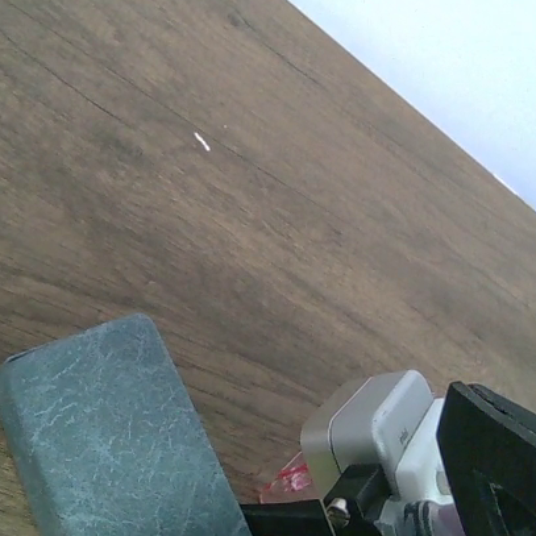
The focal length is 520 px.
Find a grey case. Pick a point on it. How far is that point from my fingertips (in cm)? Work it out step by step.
Where the fingertips would meet: pixel (206, 417), depth ≈ 9.5 cm
Grey case: pixel (116, 461), depth ≈ 18.5 cm
Ahead = object depth - fingertip depth = 18.5 - 9.5 = 9.0 cm
Right of the fingertips ≈ -3.2 cm
Down from the fingertips ≈ 4.9 cm
Straight-line distance = √(ahead² + right² + down²) = √(9.0² + (-3.2)² + 4.9²) = 10.7 cm
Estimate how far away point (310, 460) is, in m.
0.13
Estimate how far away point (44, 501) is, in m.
0.17
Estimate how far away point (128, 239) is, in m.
0.27
